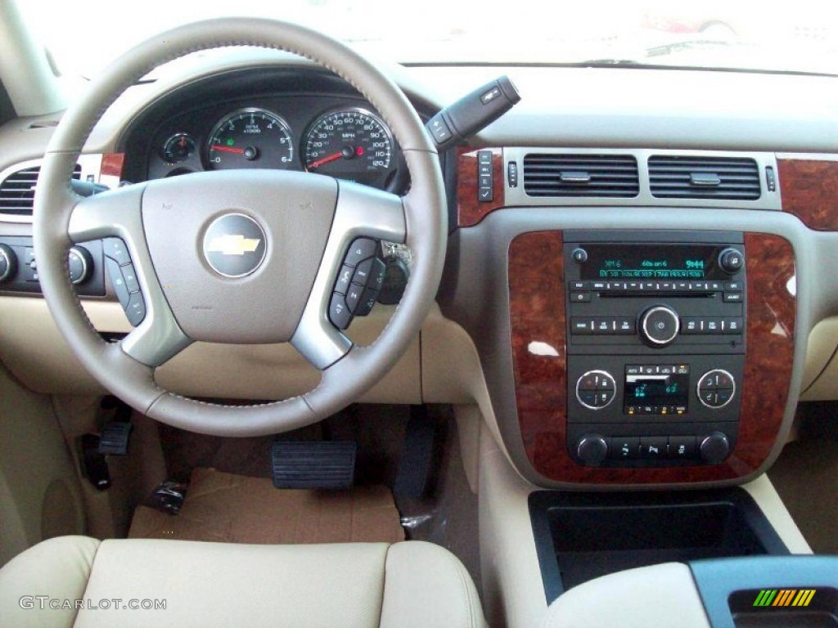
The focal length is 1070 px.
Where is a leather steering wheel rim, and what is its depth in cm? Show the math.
Position in the image: (113, 206)
Endpoints: (39, 263), (445, 213)
Size in pixels = √((445 − 39)² + (263 − 213)²) = 409 px
Real size ≈ 39.0 cm
Distance = focal length × real size ÷ size in pixels = 1070 × 39.0 ÷ 409 = 102.0 cm
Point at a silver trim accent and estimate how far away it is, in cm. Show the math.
Position in the image: (643, 179)
Endpoints: (505, 177), (777, 186)
Size in pixels = √((777 − 505)² + (186 − 177)²) = 272 px
Real size ≈ 30.4 cm
Distance = focal length × real size ÷ size in pixels = 1070 × 30.4 ÷ 272 = 119.6 cm
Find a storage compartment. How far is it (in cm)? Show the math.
Position in the image: (642, 531)
Endpoints: (537, 538), (768, 523)
Size in pixels = √((768 − 537)² + (538 − 523)²) = 231 px
Real size ≈ 27.4 cm
Distance = focal length × real size ÷ size in pixels = 1070 × 27.4 ÷ 231 = 126.9 cm
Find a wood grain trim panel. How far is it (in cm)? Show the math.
Position in the image: (551, 361)
Endpoints: (514, 361), (790, 361)
Size in pixels = 790 − 514 = 276 px
Real size ≈ 30.9 cm
Distance = focal length × real size ÷ size in pixels = 1070 × 30.9 ÷ 276 = 119.8 cm
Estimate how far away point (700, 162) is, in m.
1.202
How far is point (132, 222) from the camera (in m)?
1.047
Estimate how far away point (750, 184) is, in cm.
120.2
